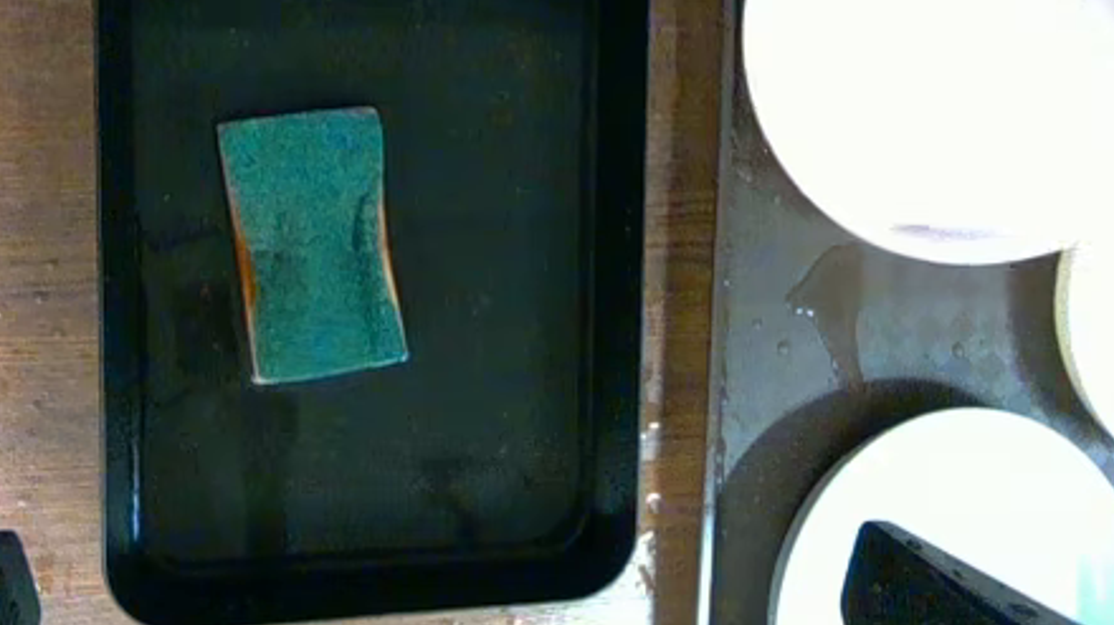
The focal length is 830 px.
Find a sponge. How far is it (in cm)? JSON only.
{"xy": [312, 244], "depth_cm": 28.7}
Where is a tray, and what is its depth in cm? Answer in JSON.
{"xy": [120, 206], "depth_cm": 29.4}
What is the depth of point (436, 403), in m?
0.325
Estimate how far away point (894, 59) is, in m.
0.353
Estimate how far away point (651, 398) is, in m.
0.342
